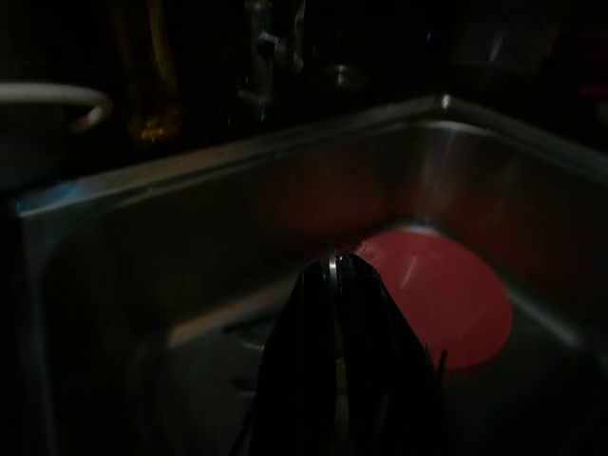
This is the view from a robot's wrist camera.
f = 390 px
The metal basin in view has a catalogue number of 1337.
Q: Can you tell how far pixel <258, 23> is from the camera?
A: 14.8 inches.
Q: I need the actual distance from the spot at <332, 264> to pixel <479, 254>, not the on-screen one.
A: 19.2 inches.
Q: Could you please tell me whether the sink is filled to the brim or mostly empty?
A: The sink is mostly empty.
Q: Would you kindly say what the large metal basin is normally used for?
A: It is normally used for washing dishes and other kitchen items.
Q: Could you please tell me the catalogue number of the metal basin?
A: The catalogue number of the metal basin is 1337.
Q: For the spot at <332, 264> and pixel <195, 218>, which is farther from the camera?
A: Pixel <195, 218>.
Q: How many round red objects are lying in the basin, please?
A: Just one.
